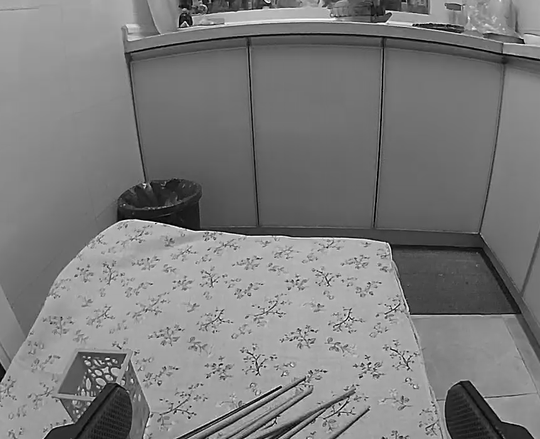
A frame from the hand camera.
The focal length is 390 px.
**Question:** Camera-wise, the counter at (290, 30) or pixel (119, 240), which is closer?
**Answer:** Pixel (119, 240) is in front.

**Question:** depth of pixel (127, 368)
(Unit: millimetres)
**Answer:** That's 367 mm.

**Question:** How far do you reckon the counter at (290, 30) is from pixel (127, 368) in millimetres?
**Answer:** Approximately 999 mm.

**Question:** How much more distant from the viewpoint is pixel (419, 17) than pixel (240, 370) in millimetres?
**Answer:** 944 mm.

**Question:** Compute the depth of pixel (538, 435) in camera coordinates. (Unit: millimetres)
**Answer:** Pixel (538, 435) sits about 590 mm away.

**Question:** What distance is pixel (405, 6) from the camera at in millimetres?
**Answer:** Somewhere near 1436 mm.

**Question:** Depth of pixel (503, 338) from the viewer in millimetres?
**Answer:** I'd say 882 mm.

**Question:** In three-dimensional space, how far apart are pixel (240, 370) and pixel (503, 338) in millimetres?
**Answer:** About 797 mm, straight-line.

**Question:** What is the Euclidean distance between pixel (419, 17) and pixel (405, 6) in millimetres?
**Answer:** About 80 mm.

